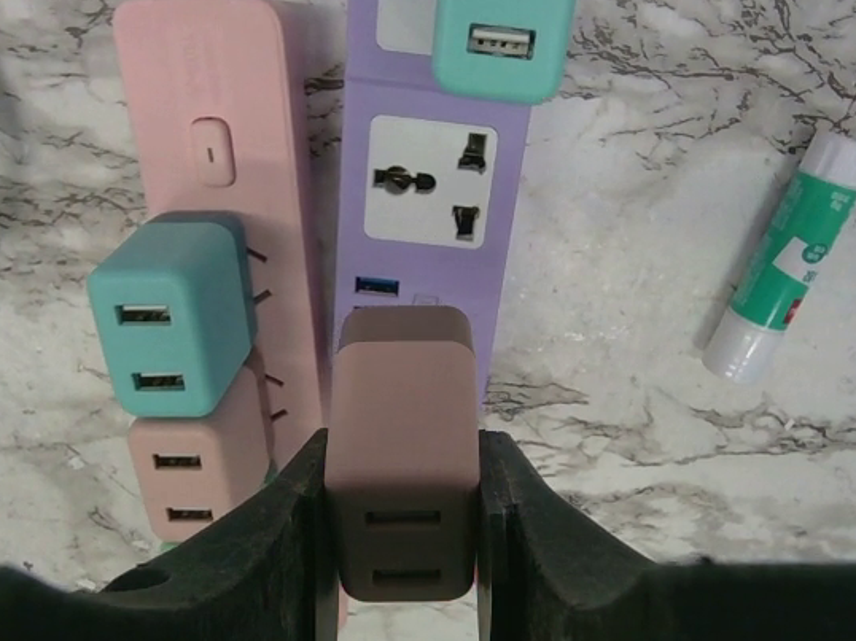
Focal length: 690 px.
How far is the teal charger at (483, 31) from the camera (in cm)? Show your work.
Physical span ≈ 2.5 cm
Edges: (434, 28), (568, 38)
Span in the image = sqrt((568 - 434)^2 + (38 - 28)^2) = 134 px
Distance = focal length * physical span / span in the image = 690 * 2.5 / 134 = 12.9 cm
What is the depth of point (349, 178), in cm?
18.7
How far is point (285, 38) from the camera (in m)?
0.17
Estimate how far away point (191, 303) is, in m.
0.16
